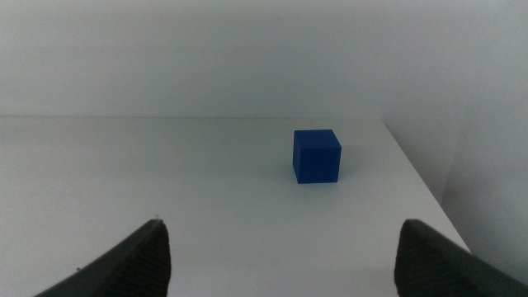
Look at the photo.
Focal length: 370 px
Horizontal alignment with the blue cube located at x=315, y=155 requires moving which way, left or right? right
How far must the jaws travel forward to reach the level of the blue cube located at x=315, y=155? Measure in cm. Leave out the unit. 32.0
